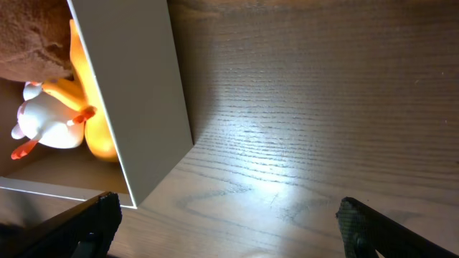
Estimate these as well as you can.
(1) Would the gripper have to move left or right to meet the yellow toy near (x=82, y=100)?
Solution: Left for the yellow toy near (x=82, y=100).
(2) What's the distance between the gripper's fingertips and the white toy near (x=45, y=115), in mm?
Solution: 187 mm, roughly.
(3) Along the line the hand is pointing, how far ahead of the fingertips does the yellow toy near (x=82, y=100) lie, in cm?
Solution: 11.6 cm ahead.
